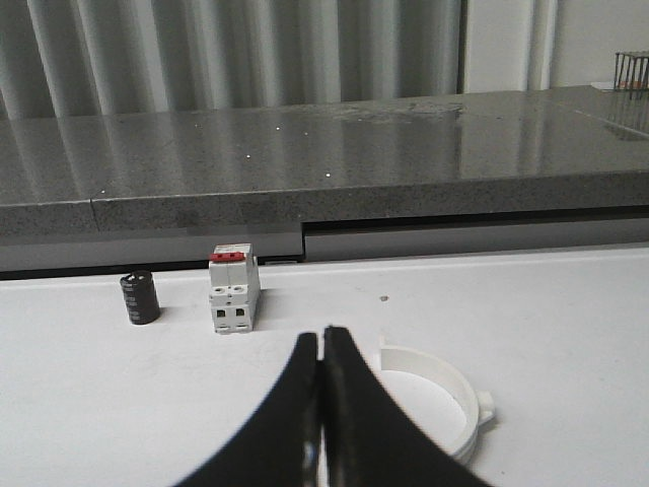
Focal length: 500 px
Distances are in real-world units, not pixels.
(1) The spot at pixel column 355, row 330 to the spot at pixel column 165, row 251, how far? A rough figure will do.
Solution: around 26 centimetres
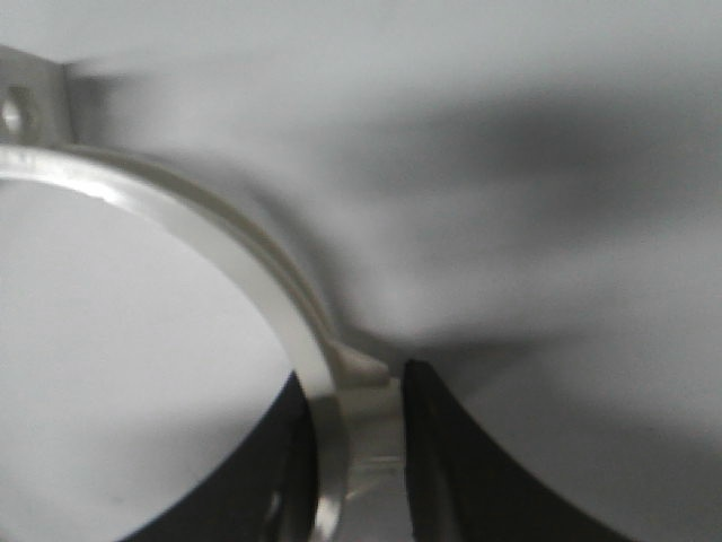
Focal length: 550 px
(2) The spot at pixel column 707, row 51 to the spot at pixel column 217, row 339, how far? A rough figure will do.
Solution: around 12 centimetres
